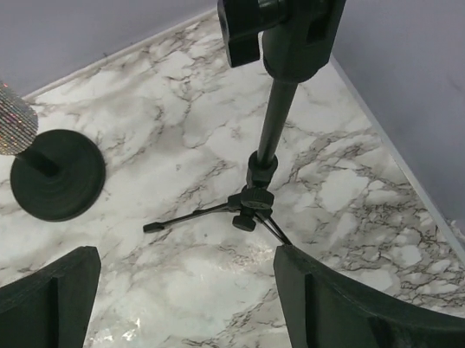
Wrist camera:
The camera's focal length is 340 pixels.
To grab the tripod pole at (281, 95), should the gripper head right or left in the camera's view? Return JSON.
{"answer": "right"}
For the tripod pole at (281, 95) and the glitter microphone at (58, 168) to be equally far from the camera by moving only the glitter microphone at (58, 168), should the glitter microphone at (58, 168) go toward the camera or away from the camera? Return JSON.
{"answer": "toward the camera"}
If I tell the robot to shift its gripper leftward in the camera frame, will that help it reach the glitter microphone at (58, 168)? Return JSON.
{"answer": "yes"}
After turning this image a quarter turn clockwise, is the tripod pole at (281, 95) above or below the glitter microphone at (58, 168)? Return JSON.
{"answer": "below"}
